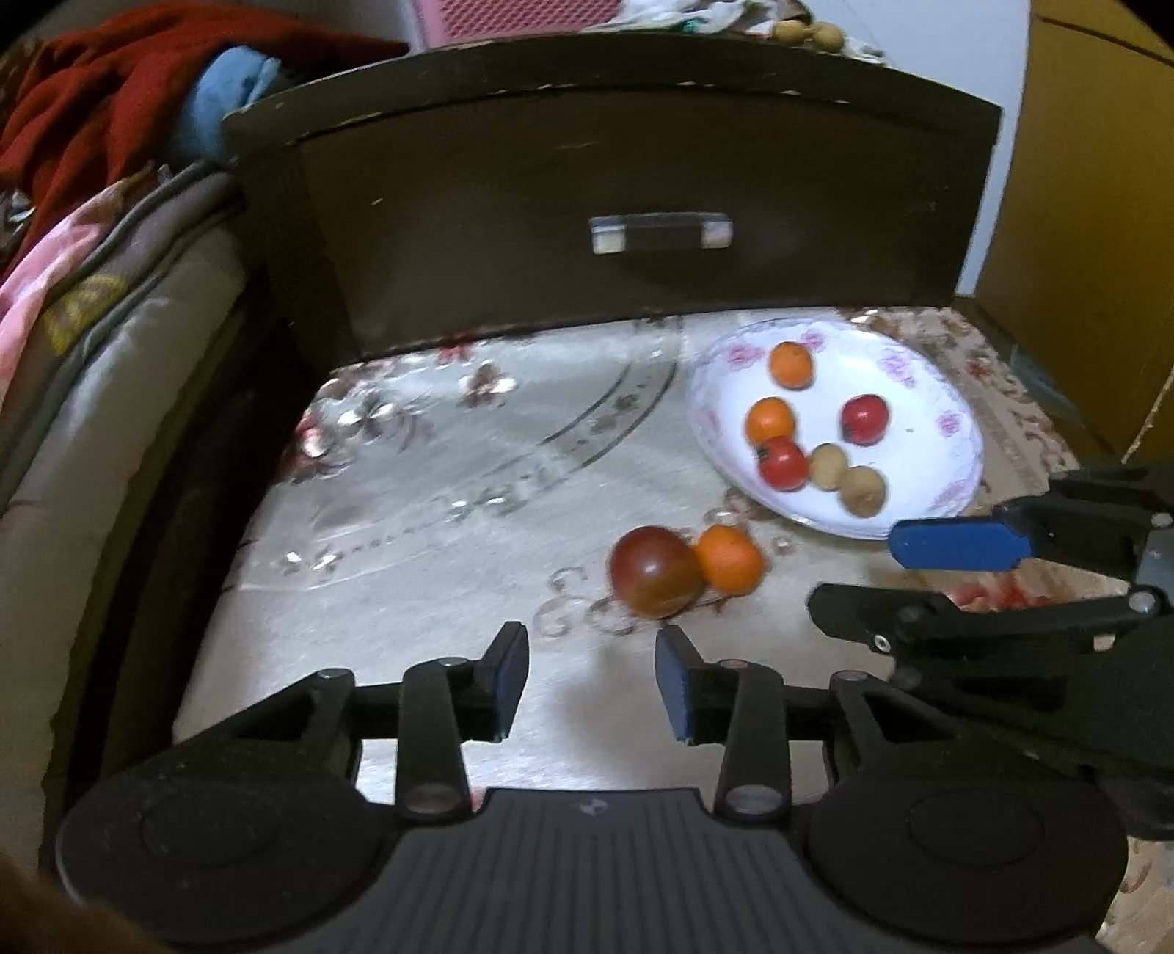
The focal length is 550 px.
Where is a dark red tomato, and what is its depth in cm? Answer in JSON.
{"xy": [656, 571], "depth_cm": 23.3}
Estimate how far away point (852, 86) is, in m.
0.24
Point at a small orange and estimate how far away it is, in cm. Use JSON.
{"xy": [728, 559], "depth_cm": 24.2}
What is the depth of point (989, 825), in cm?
4.4
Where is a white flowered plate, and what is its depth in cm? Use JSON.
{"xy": [932, 410], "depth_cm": 29.8}
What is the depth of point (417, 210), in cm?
29.9
